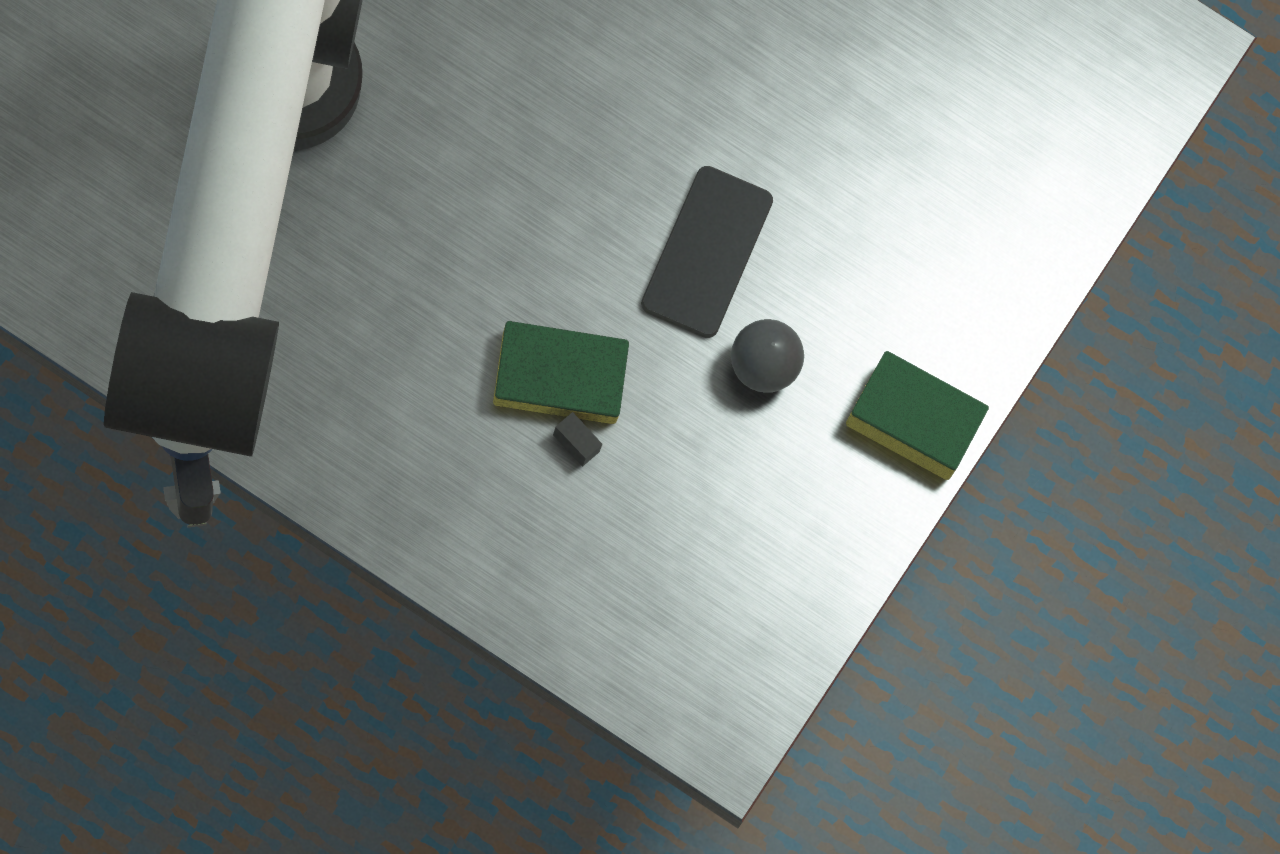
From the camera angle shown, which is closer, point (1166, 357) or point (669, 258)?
point (669, 258)

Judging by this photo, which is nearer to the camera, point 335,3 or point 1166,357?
point 335,3

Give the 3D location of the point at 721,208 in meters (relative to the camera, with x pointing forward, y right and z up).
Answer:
(3.775, 0.075, 0.202)

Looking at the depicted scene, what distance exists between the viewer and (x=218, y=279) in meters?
3.000

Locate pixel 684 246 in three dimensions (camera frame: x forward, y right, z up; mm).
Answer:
(3759, 41, 166)

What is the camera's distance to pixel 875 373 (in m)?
3.713

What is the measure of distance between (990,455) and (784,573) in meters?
0.981

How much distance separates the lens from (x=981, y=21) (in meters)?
3.874

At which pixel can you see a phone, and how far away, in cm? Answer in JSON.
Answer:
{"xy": [707, 252], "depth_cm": 376.0}

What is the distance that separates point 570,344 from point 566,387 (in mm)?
41

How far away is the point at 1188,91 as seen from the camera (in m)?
3.878

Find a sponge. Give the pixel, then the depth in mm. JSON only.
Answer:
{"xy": [917, 415], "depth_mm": 3706}

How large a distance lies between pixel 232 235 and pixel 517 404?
0.714 meters

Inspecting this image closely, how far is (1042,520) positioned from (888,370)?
0.934 meters

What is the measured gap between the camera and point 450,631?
3641mm

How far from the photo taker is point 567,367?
3.690 m

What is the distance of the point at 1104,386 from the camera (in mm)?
4666

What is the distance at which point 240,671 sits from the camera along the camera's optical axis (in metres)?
4.441

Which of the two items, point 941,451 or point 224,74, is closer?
point 224,74
